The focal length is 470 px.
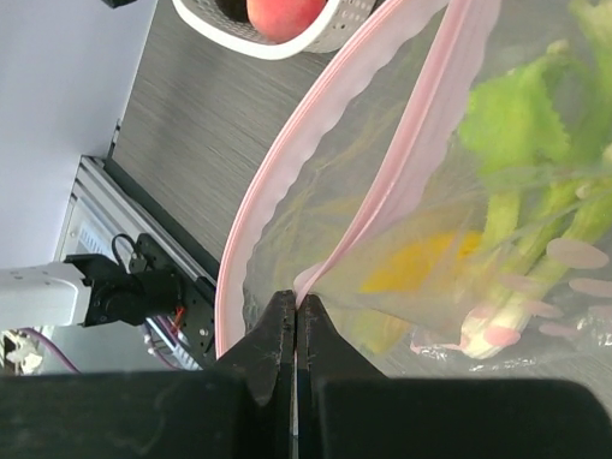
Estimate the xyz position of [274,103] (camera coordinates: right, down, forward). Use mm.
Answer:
(-35, -141, 537)

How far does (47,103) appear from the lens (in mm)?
706

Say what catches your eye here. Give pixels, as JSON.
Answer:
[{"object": "white-and-green leek", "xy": [558, 198]}]

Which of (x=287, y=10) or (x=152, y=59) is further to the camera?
(x=152, y=59)

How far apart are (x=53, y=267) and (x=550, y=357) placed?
0.51 m

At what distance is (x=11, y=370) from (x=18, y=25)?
727 millimetres

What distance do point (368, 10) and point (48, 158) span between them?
1.874ft

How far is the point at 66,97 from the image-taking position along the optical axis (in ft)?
2.36

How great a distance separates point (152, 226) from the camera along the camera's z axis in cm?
68.3

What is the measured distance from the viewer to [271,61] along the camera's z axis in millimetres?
536

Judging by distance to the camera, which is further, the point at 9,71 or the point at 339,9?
the point at 9,71

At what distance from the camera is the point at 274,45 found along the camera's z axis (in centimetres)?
42.1

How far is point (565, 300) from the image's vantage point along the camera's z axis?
0.837 feet

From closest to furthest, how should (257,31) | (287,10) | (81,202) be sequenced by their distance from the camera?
(287,10) < (257,31) < (81,202)

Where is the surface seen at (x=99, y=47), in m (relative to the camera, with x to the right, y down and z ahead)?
(-0.310, -0.273, 0.711)

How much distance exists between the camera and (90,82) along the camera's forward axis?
73.2cm

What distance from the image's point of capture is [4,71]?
0.64 m

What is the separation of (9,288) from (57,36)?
390 millimetres
